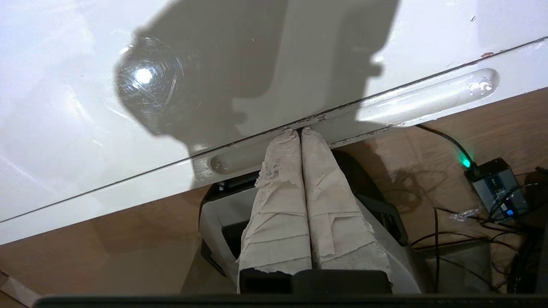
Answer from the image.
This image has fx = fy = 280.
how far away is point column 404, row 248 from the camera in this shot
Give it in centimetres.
70.7 cm.
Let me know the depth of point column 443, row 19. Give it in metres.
0.210 m.
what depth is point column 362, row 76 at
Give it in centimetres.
22.9 cm.
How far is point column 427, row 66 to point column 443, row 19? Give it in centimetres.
3.6 cm.
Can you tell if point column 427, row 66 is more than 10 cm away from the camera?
Yes.
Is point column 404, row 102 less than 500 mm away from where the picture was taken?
Yes.
